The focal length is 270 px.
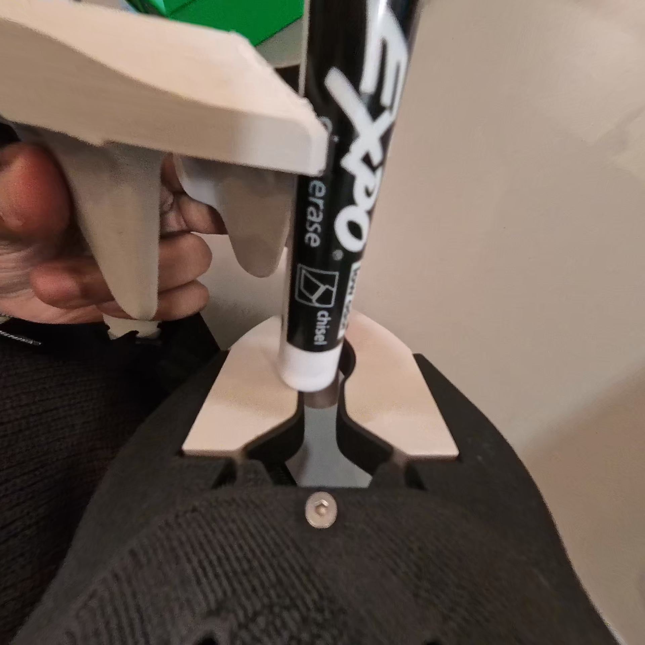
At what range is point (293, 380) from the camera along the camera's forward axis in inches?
3.09

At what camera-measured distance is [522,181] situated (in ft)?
0.67

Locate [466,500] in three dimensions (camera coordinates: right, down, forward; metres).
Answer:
(0.030, 0.037, 0.056)

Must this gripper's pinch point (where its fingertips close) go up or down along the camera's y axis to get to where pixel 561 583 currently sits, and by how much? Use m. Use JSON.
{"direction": "down", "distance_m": 0.051}

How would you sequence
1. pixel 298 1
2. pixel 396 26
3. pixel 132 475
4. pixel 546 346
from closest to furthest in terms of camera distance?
1. pixel 396 26
2. pixel 132 475
3. pixel 546 346
4. pixel 298 1

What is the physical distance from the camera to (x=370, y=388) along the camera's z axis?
8.2cm

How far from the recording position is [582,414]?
0.16 m

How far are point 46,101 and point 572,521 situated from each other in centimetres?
24.6

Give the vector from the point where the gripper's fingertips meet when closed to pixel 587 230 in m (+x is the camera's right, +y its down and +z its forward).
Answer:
(0.184, -0.057, 0.042)

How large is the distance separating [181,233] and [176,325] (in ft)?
0.46

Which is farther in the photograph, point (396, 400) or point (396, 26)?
point (396, 400)

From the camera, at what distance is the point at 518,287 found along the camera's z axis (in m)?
0.18

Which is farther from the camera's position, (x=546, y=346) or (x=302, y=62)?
(x=546, y=346)

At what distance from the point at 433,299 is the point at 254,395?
0.484 ft

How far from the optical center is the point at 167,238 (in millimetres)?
115

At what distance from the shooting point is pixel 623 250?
0.596ft

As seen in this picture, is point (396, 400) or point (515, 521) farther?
point (396, 400)

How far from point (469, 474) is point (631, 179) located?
10.67 inches

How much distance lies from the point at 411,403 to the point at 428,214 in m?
0.17

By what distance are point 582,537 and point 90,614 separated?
0.21 meters

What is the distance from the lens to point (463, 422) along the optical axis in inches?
2.85

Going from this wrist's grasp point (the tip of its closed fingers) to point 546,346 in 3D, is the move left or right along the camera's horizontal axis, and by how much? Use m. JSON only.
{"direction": "right", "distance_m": 0.141}

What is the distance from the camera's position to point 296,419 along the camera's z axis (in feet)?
0.24

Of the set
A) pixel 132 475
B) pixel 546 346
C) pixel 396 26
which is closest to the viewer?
pixel 396 26

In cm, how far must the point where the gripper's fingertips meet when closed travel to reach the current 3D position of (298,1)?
32.6

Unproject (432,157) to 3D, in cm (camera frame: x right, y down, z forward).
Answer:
(8.8, -13.2, 21.7)

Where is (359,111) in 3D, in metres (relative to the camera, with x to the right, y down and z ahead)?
(0.006, -0.032, 0.041)
